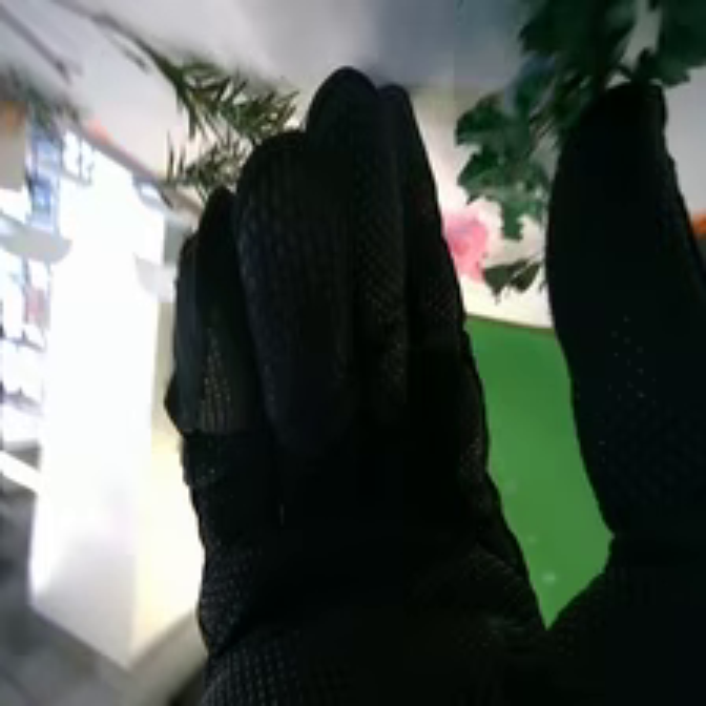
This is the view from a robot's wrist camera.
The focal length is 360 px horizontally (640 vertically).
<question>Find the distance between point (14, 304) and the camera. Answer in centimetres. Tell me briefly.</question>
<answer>Point (14, 304) has a depth from the camera of 307.0 centimetres.</answer>
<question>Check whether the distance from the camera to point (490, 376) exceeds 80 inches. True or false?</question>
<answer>false</answer>
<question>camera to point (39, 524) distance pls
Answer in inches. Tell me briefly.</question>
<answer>The distance between the lens and point (39, 524) is 102.9 inches.</answer>
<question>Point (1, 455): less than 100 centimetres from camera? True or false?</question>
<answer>false</answer>
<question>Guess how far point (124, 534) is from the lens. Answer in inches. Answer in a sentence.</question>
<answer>In this image, the depth of point (124, 534) is roughly 98.1 inches.</answer>
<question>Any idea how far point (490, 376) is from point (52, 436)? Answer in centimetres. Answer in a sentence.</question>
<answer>A string stretched from point (490, 376) to point (52, 436) would measure 306.6 centimetres.</answer>
